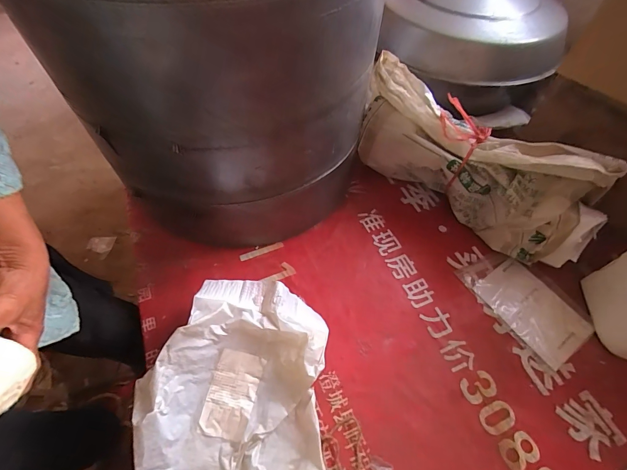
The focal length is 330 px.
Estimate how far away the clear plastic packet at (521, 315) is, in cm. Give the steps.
Endpoints: (480, 260), (576, 351)
True span: about 26.4 cm
Span in pixels = sqrt((576 - 480)^2 + (351 - 260)^2) = 132 px
Depth = focal length * true span / span in pixels = 330 * 26.4 / 132 = 66.0 cm
